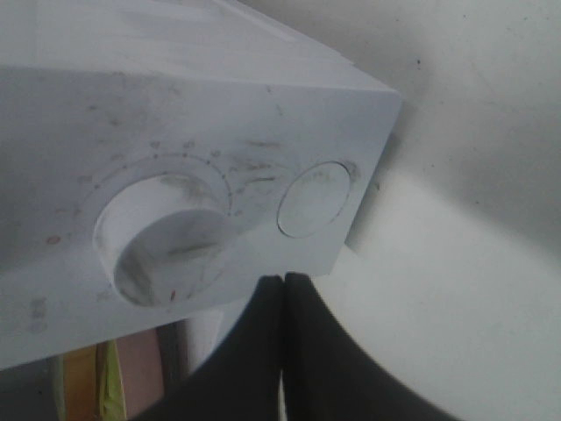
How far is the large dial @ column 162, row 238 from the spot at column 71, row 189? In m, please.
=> 0.025 m
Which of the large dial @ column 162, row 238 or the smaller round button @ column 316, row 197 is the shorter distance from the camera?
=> the large dial
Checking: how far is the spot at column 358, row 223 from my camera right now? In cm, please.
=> 21.6 cm
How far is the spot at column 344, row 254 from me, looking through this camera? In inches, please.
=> 8.9 in
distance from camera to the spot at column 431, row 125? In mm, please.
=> 178 mm
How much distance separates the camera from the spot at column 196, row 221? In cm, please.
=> 11.8 cm
